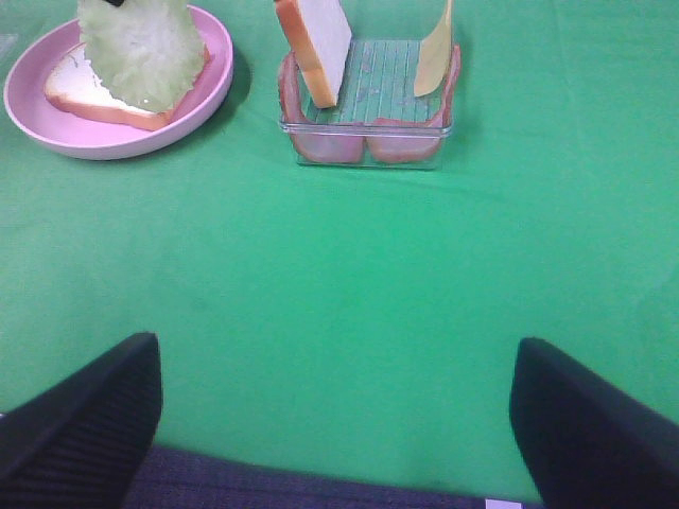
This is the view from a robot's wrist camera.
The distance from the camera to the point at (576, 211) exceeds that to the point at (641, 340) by 60 millimetres.
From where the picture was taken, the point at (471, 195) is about 410 millimetres away.
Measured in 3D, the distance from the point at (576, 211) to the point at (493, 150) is 83 millimetres.
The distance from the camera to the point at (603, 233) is 382 millimetres.
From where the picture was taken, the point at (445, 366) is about 335 millimetres away.
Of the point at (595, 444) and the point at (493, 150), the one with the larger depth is the point at (493, 150).
